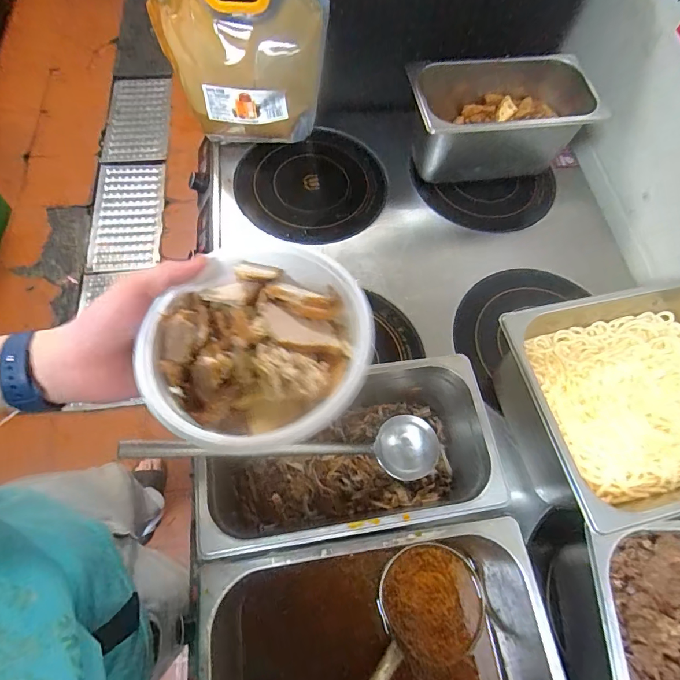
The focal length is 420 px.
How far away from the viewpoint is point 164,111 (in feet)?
7.299

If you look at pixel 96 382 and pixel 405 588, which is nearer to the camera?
pixel 96 382

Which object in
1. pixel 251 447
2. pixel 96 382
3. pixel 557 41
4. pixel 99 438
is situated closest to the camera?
pixel 251 447

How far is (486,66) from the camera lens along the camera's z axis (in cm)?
75.4

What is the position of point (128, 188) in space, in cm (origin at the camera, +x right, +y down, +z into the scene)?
(-99.9, -71.6, 198.6)

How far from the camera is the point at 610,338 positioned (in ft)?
1.927

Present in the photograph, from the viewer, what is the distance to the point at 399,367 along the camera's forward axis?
1.605ft

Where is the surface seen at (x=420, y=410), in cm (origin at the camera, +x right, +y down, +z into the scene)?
(11.2, 9.7, 58.4)

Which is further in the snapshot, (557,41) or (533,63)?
(557,41)

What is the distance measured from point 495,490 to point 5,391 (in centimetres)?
43.6

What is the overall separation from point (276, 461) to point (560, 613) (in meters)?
0.397

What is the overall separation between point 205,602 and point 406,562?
9.38 inches

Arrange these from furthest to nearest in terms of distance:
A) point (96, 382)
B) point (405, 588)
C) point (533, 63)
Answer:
point (533, 63) → point (405, 588) → point (96, 382)

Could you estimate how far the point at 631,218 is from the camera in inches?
29.85

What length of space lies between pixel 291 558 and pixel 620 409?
0.440 m

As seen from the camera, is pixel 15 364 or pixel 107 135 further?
pixel 107 135

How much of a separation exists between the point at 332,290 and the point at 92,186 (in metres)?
2.170

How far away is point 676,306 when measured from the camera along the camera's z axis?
2.028 ft

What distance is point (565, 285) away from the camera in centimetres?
72.6

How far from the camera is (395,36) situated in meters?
0.780

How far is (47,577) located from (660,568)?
24.90 inches

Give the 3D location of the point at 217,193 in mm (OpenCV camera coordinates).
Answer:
(-239, -284, 820)

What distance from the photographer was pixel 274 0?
63.4 cm
